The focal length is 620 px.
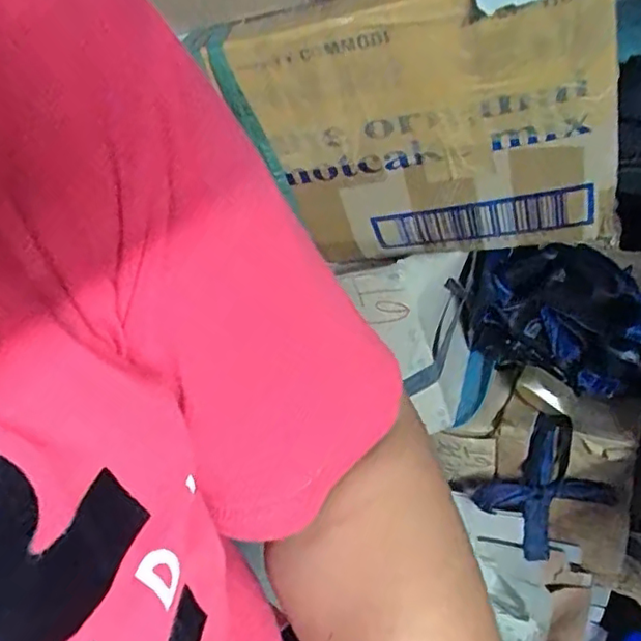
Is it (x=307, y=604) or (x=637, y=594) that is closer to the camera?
(x=307, y=604)

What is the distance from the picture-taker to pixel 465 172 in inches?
16.68

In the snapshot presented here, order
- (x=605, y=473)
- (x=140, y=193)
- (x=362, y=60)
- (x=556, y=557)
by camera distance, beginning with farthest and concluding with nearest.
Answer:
1. (x=556, y=557)
2. (x=605, y=473)
3. (x=362, y=60)
4. (x=140, y=193)

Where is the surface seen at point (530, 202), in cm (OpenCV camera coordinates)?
(14.8, -8.3, 43.1)

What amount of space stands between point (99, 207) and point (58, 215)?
0.01 meters

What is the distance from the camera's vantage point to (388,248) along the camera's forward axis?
49.2cm

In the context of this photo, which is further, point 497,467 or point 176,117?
point 497,467

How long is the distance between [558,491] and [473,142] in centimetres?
29.3

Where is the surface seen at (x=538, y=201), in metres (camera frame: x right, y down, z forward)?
(0.153, -0.083, 0.428)

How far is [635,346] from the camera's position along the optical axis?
0.50m

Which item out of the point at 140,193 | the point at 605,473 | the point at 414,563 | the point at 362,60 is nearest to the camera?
the point at 140,193

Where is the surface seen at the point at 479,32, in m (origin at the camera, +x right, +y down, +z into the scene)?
(0.092, -0.167, 0.353)

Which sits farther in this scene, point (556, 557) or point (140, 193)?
point (556, 557)

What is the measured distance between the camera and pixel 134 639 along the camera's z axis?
144mm

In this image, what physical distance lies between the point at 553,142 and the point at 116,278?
321 millimetres

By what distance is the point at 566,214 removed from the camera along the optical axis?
0.44 m

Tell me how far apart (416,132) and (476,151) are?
0.04 metres

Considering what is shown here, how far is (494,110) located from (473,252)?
136 millimetres

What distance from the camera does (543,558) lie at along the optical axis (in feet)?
1.76

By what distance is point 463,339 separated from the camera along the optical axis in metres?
0.58

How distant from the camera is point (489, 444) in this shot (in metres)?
0.52

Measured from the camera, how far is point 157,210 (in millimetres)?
170

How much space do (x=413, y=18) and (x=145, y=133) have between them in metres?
0.24
